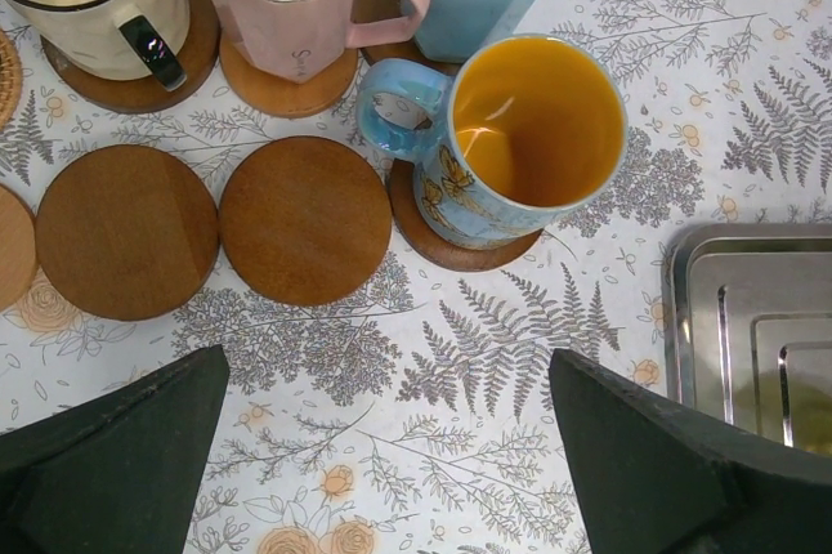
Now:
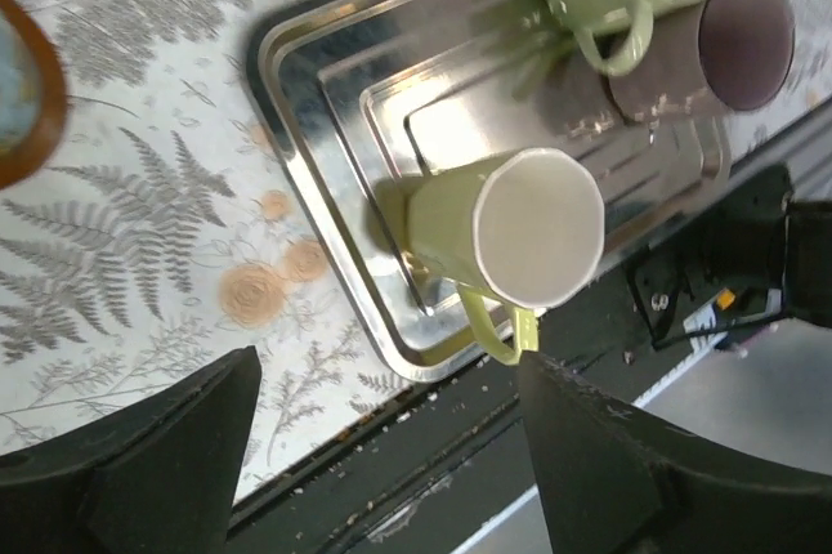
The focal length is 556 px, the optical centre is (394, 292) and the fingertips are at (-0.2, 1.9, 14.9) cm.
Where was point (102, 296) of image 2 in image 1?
[486, 382]
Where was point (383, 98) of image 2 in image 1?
[770, 325]
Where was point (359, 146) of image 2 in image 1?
[735, 354]
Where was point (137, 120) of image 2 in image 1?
[575, 262]
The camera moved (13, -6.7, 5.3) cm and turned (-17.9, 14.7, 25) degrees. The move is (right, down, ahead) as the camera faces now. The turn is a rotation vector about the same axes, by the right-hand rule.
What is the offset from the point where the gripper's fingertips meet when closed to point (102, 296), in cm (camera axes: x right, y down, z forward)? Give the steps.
In image 1: (486, 382)
Lens distortion: small
With the camera's turn undone = (486, 382) rotated by (17.9, -14.7, -25) degrees = (337, 195)
Disparity in x = 337 − 102 = 235 px
Pixels from centre = 337 − 394 = -57 px
Depth = (focal length × move right − pixels from centre × move ahead) / disparity = (556 × 13 − (-57) × 5.3) / 235 = (7228 − (-302.1)) / 235 = 7530.1 / 235 = 32.0 cm
Right of the camera ≈ -17.0 cm
Down from the camera ≈ 0.3 cm
Offset = (right, down, depth) − fingertips = (-17.0, 0.3, 32.0) − (-0.2, 1.9, 14.9) = (-16.8, -1.6, 17.1) cm
Is that point where the fingertips would close? no
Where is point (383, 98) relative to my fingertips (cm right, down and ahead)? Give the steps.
In image 1: (770, 325)
Lens distortion: small
With the camera's turn undone = (770, 325) rotated by (17.9, -14.7, -25) degrees = (555, 33)
Disparity in x = 555 − 383 = 172 px
Pixels from centre = 555 − 394 = 161 px
Depth = (focal length × move right − pixels from centre × move ahead) / disparity = (556 × 13 − 161 × 5.3) / 172 = (7228 − 853.3) / 172 = 6374.7 / 172 = 37.1 cm
Right of the camera = (x − centre x) × depth / focal length = (383 − 394) × 37.1 / 556 = -0.7 cm
Down from the camera = (y − centre y) × depth / focal length = (98 − 292) × 37.1 / 556 = -12.9 cm
Offset = (right, down, depth) − fingertips = (-0.7, -12.9, 37.1) − (-0.2, 1.9, 14.9) = (-0.5, -14.8, 22.2) cm
Is that point where the fingertips would close? no
